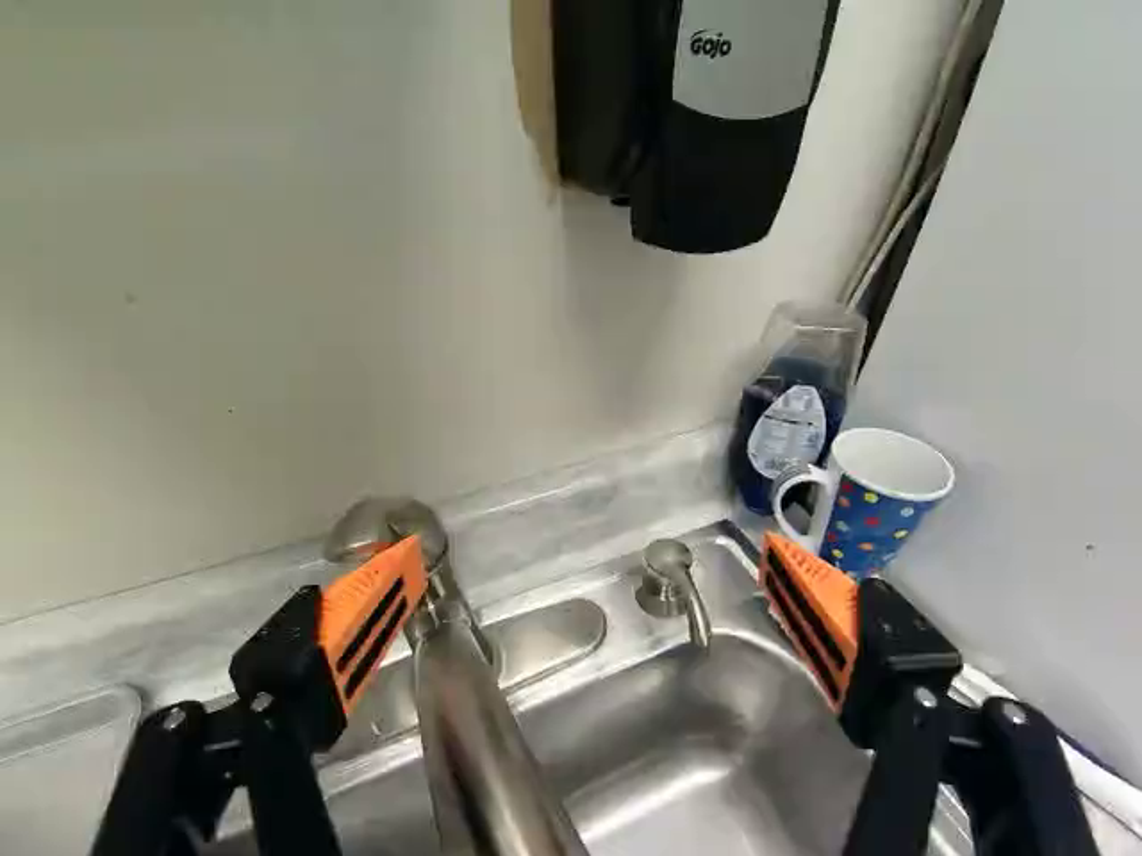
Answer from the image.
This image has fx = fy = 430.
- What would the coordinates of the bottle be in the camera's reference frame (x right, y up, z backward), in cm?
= (18.0, 3.0, -37.6)
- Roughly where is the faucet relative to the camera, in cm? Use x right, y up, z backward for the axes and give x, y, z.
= (-3.0, -11.3, -13.3)
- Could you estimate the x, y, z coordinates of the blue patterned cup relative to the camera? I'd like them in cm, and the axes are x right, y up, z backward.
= (24.2, -2.6, -34.4)
